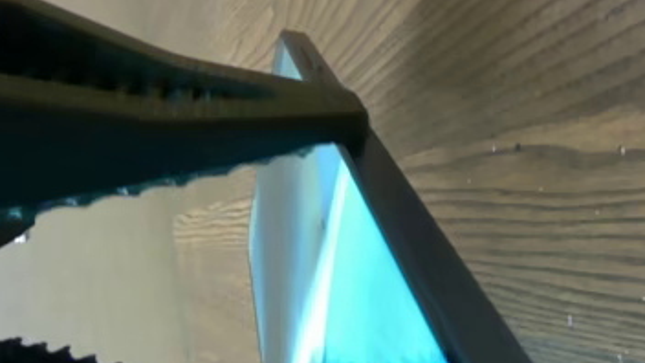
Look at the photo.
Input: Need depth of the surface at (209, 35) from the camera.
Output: Approx. 55.3cm
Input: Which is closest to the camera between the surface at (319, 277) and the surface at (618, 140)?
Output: The surface at (319, 277)
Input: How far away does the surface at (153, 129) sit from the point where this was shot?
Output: Approx. 8.0cm
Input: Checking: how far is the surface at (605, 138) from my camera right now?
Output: Approx. 16.8cm
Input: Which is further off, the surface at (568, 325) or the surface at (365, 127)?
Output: The surface at (568, 325)
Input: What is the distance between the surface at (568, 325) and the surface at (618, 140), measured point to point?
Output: Approx. 6.3cm
